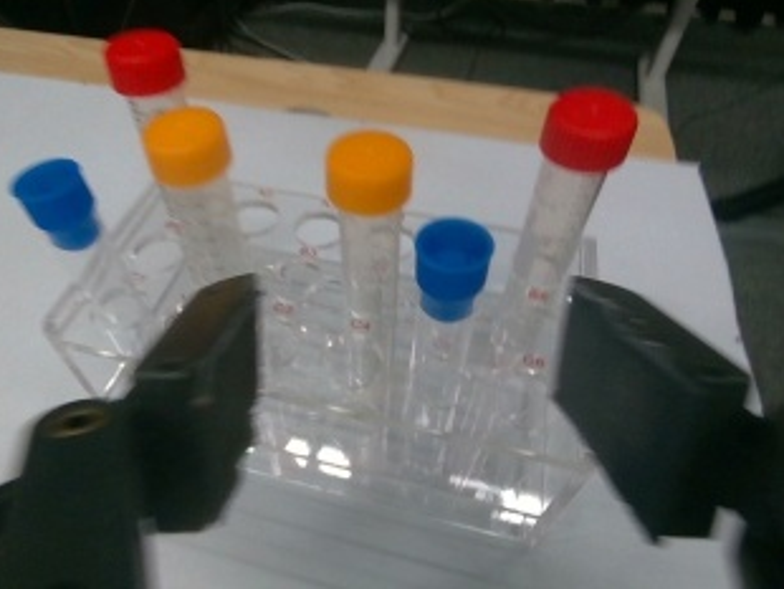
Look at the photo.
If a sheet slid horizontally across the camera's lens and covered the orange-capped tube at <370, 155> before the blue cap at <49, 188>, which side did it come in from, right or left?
right
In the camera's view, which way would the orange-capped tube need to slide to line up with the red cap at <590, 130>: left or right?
right
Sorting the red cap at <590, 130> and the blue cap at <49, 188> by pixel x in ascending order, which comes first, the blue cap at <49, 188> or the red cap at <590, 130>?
the blue cap
